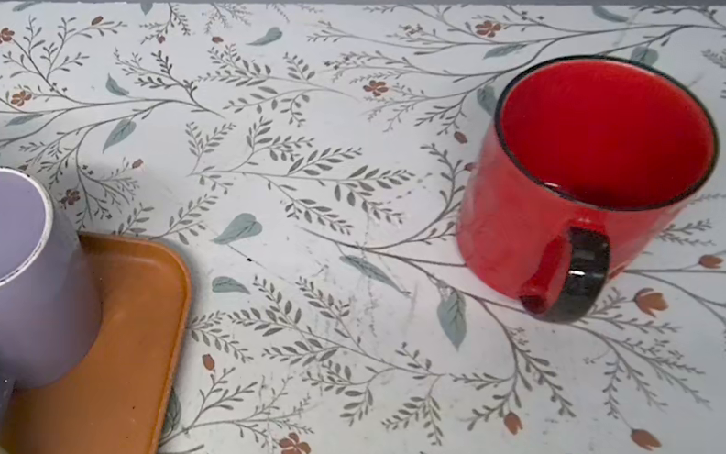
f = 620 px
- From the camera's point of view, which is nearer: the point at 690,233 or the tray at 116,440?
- the tray at 116,440
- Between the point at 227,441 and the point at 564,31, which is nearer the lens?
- the point at 227,441
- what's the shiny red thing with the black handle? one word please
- mug
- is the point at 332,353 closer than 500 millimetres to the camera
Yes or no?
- yes
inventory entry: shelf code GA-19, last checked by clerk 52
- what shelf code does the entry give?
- the shelf code is GA-19.
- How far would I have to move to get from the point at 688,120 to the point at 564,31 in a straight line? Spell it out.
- one hundred seventy-eight millimetres
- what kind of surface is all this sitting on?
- it's a white surface with a printed pattern of leafy branches and small orange-brown flowers.
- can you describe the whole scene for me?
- a red mug with a black rim and black handle stands on the right of a white, floral-patterned surface. on the left, partly cut off by the edge of the photo, there's a light purple cup on an orange-brown tray.
